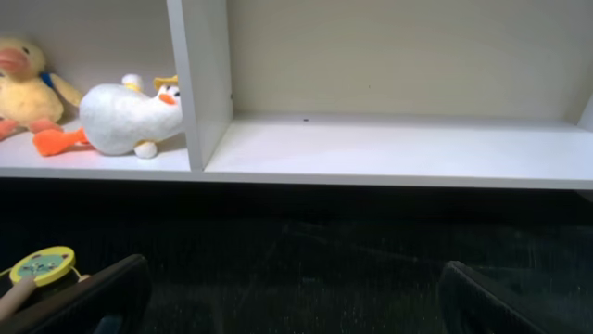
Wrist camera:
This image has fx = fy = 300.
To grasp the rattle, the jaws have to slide left.
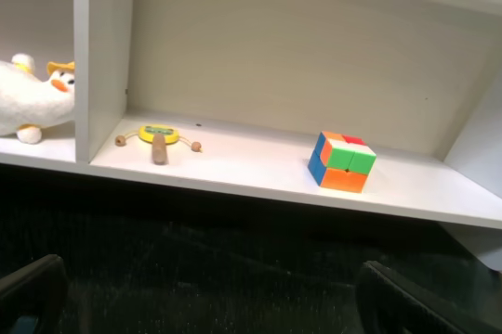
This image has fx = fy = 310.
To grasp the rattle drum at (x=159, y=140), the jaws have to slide left.
